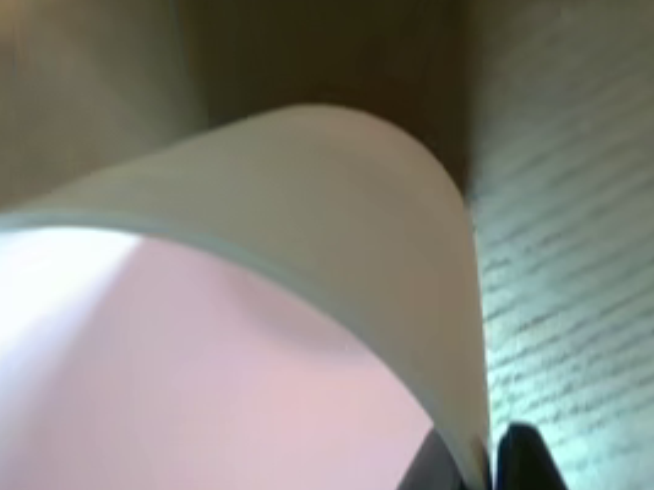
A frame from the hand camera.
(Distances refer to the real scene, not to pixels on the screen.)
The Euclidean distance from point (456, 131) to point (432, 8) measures 2.5 centimeters.
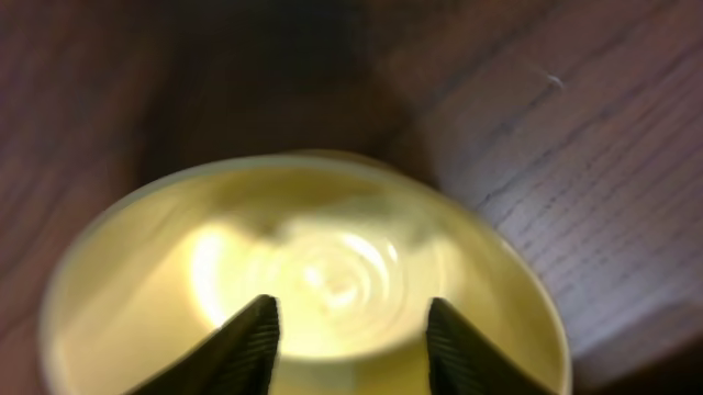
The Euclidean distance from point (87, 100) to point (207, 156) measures 3.9 centimeters.
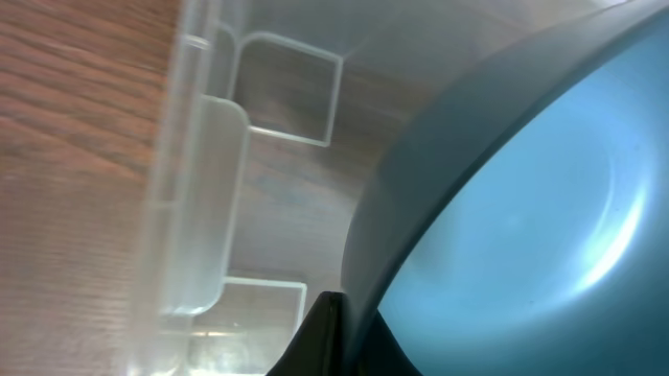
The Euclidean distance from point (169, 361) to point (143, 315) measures 3.6 centimeters.
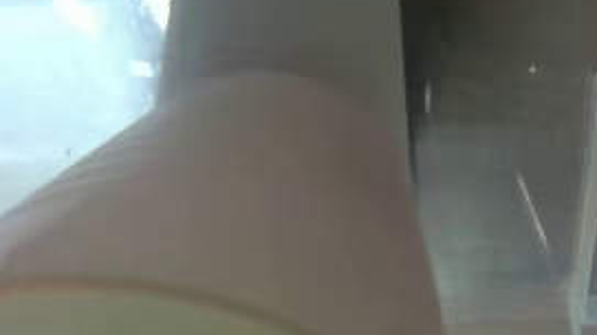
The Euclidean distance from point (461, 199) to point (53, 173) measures 9.2 centimeters.
